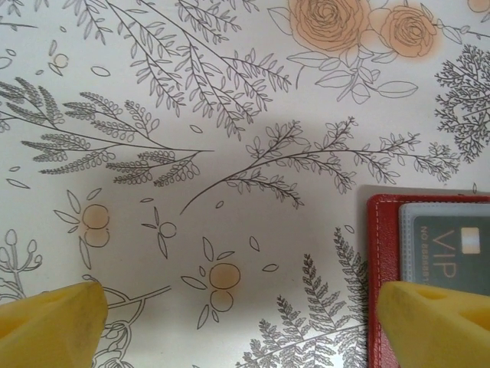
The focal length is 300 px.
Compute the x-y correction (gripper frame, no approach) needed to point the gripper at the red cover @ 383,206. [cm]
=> 5.7 to the right, then 0.8 up
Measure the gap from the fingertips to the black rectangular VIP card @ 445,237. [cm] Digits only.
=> 8.8
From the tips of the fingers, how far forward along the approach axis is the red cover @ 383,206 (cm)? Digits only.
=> 4.2
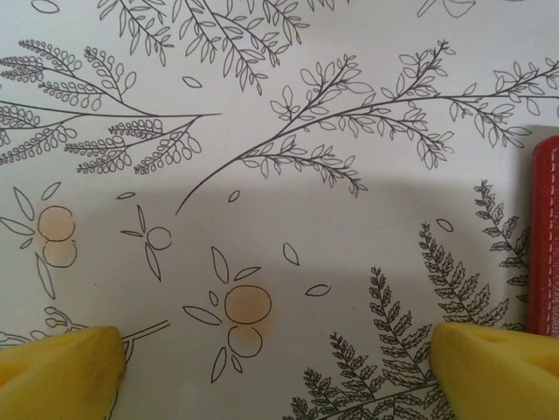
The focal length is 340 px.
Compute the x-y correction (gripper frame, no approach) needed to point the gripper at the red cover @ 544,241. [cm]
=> 6.6 to the right, then 2.7 up
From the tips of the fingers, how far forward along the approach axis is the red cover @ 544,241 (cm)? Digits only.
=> 0.6
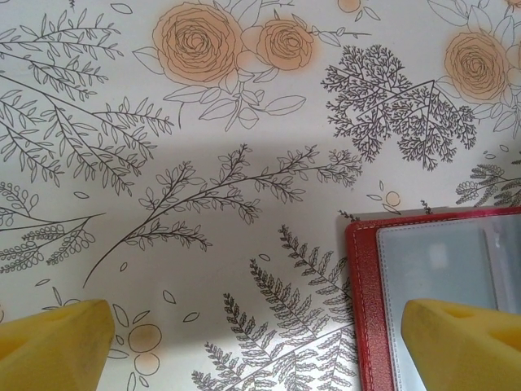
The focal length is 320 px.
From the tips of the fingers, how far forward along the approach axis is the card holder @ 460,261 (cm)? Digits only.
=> 5.1
